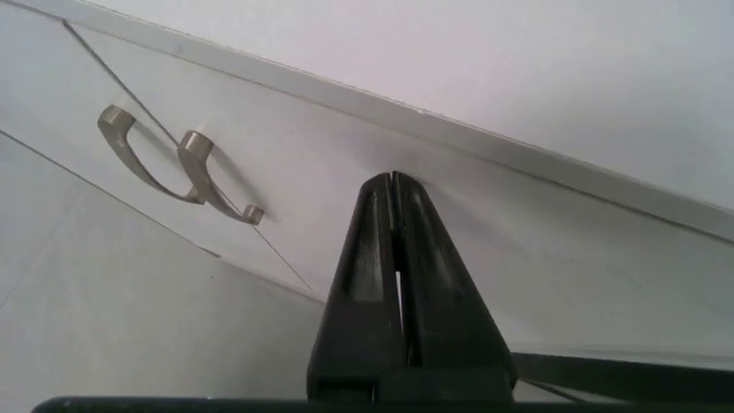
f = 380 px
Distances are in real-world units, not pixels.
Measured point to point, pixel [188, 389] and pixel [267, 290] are 10.7in apart.
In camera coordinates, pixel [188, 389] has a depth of 32.5in.
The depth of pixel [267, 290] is 35.0in.
